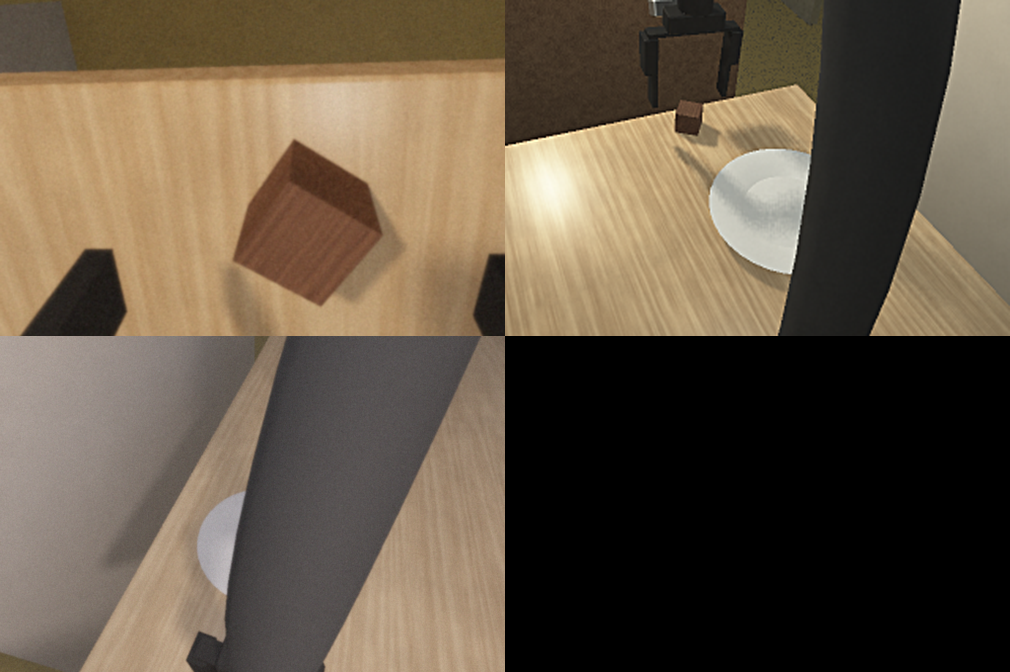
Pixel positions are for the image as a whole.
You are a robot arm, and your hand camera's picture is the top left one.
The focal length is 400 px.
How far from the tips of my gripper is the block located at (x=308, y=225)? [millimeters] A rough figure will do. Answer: About 21 millimeters.
